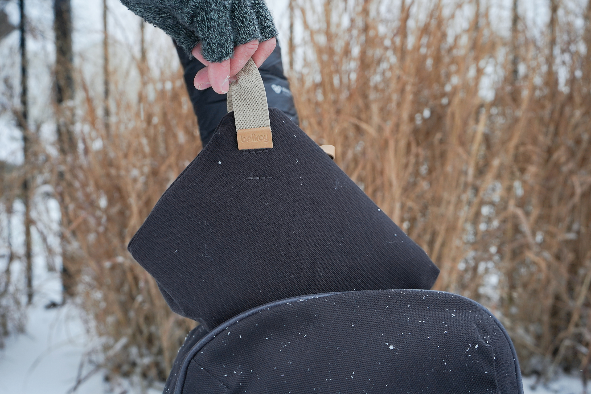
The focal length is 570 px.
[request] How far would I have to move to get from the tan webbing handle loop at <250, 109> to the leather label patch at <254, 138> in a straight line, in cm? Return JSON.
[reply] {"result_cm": 2.6}
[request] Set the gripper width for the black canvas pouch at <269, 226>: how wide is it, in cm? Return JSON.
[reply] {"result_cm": 23.3}
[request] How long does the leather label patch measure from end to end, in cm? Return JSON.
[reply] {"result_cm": 2.8}
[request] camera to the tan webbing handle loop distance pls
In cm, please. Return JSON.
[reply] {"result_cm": 47.8}
